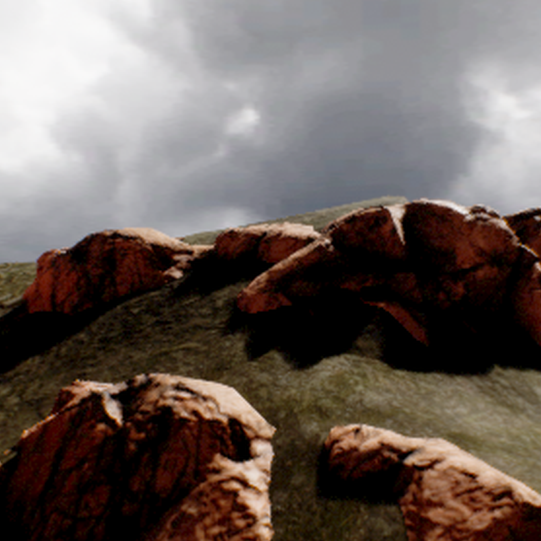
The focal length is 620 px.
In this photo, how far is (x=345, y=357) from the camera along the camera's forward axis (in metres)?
17.3

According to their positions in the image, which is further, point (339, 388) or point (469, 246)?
point (469, 246)

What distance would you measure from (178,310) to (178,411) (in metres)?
8.68

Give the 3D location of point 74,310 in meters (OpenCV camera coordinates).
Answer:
(-7.62, 1.59, 25.59)

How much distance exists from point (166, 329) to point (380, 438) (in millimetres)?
10299

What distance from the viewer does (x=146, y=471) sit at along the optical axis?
13394 millimetres

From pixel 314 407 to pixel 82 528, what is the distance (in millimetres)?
5492

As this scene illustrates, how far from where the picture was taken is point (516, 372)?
18110 millimetres

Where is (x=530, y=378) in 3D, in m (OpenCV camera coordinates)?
(7.86, 3.26, 18.17)

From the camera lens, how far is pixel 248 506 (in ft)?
40.5

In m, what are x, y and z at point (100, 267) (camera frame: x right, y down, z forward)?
(-6.82, -0.12, 26.19)

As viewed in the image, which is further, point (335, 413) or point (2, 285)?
point (2, 285)

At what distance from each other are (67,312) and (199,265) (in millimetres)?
5545

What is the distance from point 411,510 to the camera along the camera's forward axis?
1132 cm

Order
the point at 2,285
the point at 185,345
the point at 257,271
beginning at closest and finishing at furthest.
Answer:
the point at 185,345 → the point at 257,271 → the point at 2,285

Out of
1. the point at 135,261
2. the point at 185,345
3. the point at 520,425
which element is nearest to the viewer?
the point at 520,425

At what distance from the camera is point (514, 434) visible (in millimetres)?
14492

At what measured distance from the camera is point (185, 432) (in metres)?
13.8

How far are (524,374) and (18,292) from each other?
24597 millimetres

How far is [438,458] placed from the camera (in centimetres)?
1207

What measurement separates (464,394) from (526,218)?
1599cm

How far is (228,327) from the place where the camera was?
65.1 feet

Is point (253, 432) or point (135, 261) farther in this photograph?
point (135, 261)
